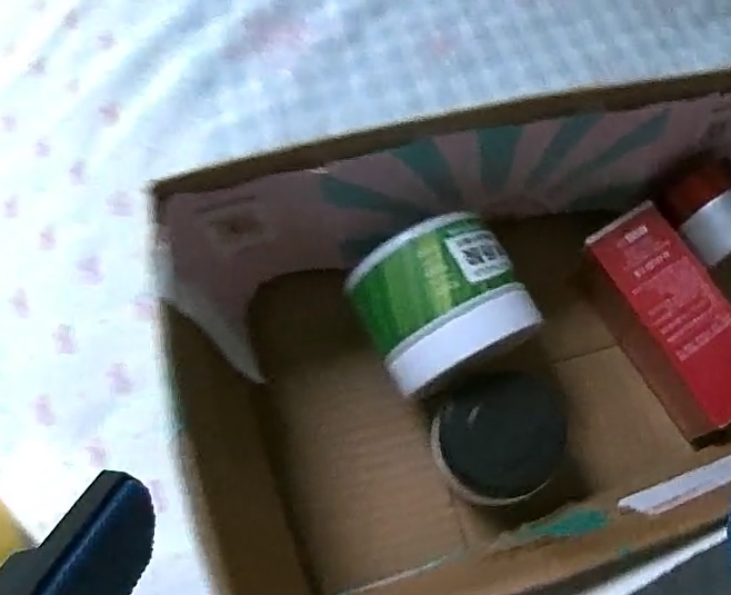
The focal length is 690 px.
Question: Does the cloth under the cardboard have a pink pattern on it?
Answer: Yes, it does.

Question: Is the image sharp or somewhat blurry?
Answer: The image is somewhat blurry.

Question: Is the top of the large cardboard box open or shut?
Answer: It is open.

Question: Tell me how far into the scene the spot at pixel 470,185 sits, measured from the camera. Answer in cm. Roughly is fine.
Answer: 28

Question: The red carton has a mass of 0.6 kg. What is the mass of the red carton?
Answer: The red carton has a mass of 0.6 kg.

